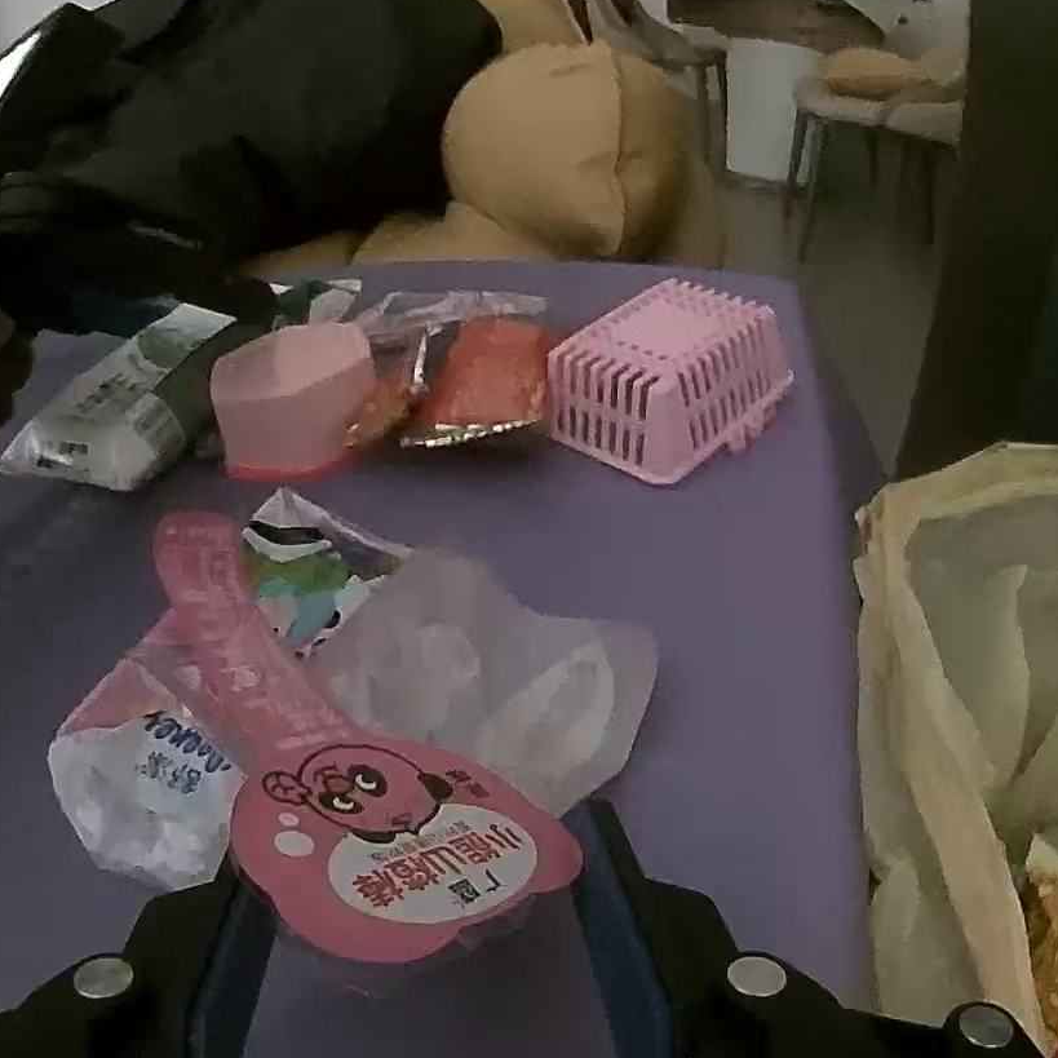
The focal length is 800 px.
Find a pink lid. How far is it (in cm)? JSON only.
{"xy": [297, 390], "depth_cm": 25.1}
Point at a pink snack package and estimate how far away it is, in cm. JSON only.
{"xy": [388, 845], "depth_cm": 10.6}
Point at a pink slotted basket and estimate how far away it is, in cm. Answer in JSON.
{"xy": [672, 377], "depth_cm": 22.1}
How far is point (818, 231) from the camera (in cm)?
194.1
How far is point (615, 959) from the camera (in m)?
0.090
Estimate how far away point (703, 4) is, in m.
1.865
